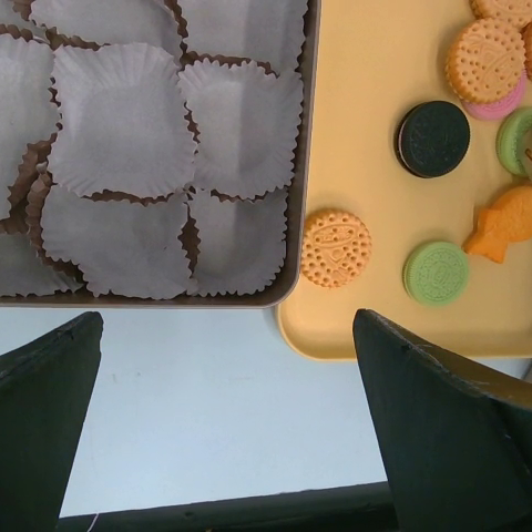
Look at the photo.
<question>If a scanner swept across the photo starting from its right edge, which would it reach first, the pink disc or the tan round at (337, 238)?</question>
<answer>the pink disc</answer>
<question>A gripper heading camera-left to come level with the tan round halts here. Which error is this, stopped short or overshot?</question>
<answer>overshot</answer>
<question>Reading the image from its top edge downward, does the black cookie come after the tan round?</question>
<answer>no</answer>
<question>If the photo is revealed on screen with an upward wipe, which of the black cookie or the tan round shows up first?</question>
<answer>the tan round</answer>
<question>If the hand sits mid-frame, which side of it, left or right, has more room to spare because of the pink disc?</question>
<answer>left</answer>
